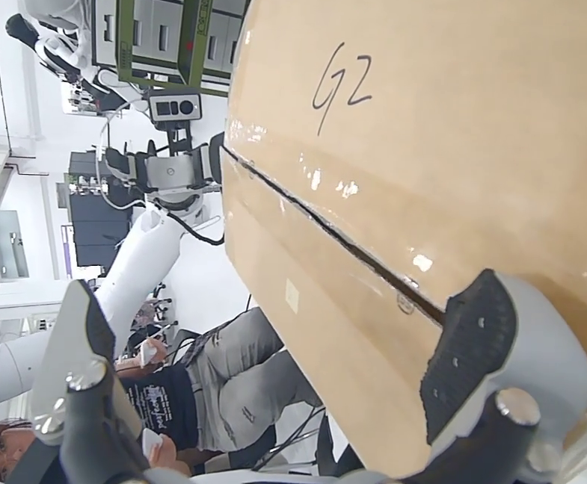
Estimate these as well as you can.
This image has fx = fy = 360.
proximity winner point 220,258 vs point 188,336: point 188,336
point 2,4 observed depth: 4.71 metres
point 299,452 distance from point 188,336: 0.57 metres
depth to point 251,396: 0.98 metres
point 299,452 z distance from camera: 1.17 metres
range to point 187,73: 1.69 metres
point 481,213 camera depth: 0.11 metres
